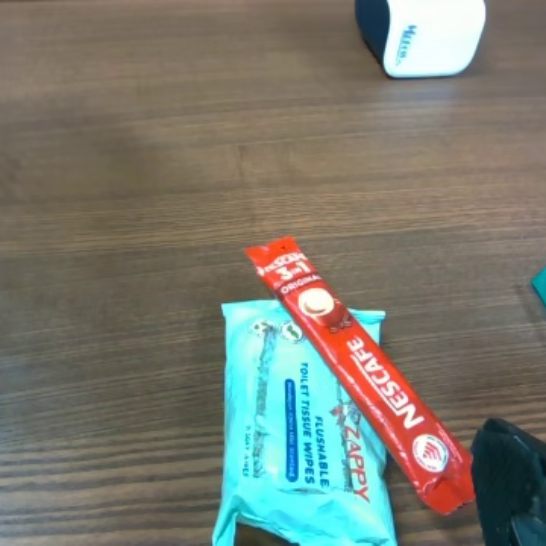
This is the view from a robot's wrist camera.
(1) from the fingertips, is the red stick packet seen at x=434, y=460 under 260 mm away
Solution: yes
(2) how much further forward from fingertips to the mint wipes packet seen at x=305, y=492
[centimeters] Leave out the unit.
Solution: 6.1
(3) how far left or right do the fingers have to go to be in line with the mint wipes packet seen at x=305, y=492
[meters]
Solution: 0.033 right
